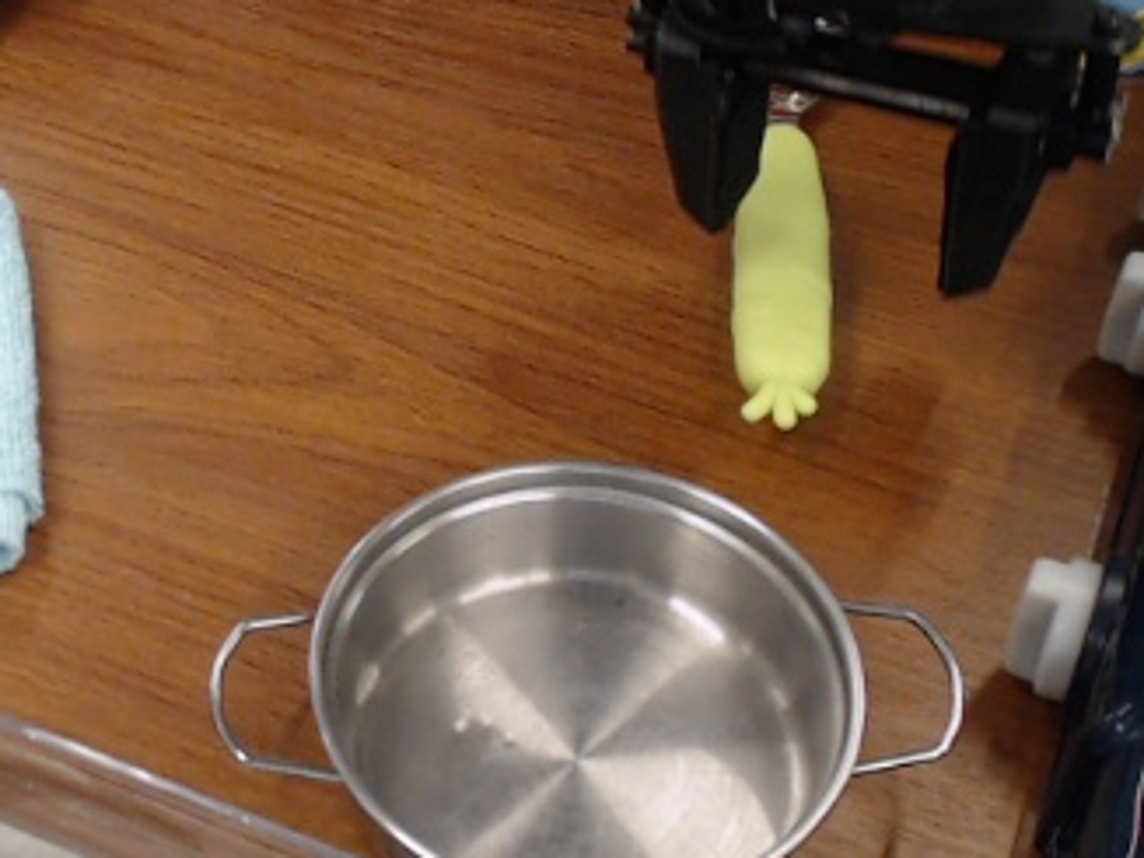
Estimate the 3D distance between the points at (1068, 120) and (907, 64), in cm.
3.4
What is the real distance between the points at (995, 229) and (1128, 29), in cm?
4.8
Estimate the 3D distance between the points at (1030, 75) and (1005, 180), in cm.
2.1
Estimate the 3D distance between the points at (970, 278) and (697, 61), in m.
0.072
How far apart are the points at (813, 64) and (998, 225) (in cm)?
4.9
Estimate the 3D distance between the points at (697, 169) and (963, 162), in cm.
6.0
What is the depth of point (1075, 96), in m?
0.410
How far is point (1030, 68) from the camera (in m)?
0.411
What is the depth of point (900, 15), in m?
0.407
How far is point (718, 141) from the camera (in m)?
0.451
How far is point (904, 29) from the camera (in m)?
0.409
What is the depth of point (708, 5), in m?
0.436
